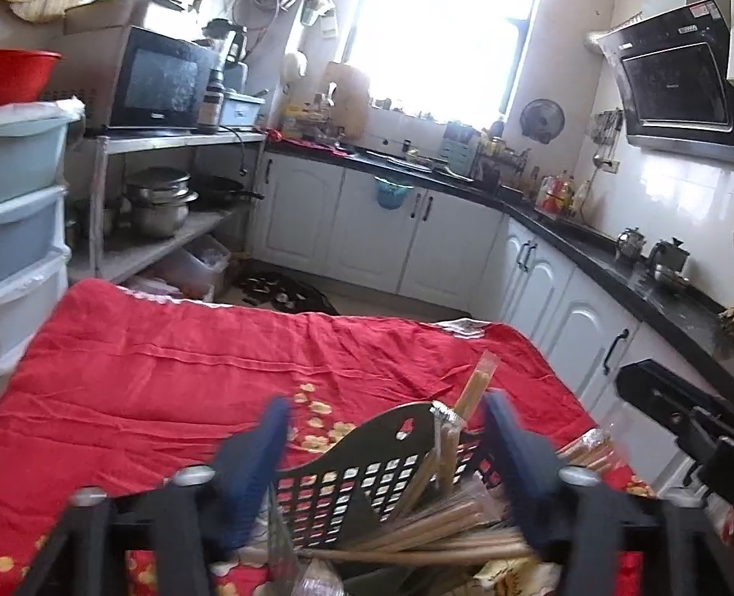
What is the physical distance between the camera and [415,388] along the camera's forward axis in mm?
498

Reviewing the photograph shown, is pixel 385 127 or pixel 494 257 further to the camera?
pixel 385 127

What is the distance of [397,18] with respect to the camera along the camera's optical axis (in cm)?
202.7

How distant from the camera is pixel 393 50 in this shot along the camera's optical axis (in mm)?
2113

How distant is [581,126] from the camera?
2.051 meters

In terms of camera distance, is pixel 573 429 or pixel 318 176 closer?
pixel 573 429

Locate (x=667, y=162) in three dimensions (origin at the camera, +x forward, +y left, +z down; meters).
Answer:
(1.267, -1.363, -0.639)

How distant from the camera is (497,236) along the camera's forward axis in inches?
74.05

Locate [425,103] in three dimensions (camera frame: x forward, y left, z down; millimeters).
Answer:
(2217, -366, -1247)

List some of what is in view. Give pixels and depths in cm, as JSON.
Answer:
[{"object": "chopsticks", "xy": [443, 529], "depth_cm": 15.1}]

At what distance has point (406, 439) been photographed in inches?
9.16

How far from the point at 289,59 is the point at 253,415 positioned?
2137mm

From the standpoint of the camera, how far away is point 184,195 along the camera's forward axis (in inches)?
44.81

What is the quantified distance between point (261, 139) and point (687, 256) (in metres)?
1.895

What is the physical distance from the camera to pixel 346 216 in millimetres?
1904

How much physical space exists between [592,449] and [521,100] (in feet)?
8.056

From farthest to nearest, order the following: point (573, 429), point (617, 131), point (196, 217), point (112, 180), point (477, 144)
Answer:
point (477, 144) → point (617, 131) → point (196, 217) → point (112, 180) → point (573, 429)

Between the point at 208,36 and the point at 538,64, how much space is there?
78.40 inches
